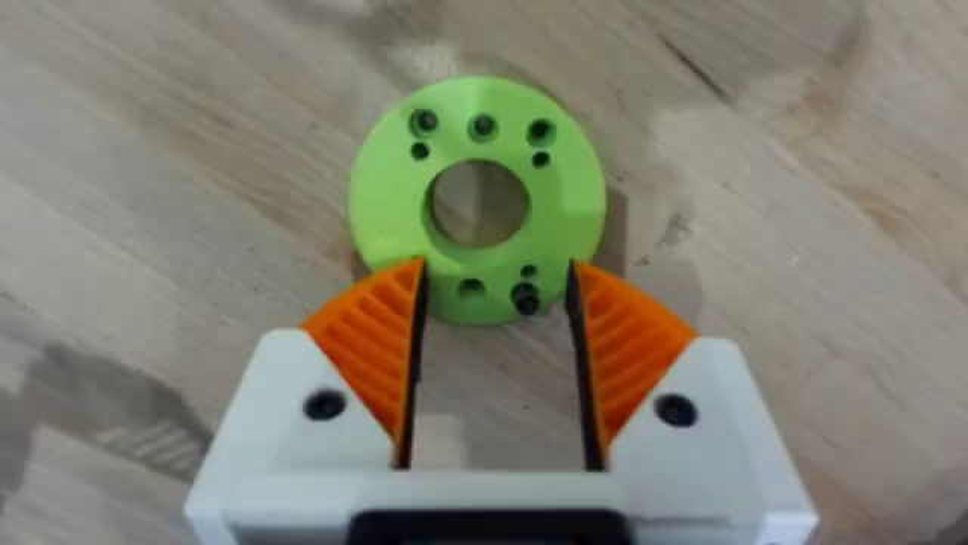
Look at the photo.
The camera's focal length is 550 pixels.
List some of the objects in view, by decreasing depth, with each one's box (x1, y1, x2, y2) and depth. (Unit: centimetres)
black screw: [511, 282, 540, 316], 19.2 cm
black screw: [411, 109, 439, 133], 17.6 cm
green plastic ring: [349, 77, 607, 325], 17.2 cm
black screw: [302, 389, 346, 421], 10.1 cm

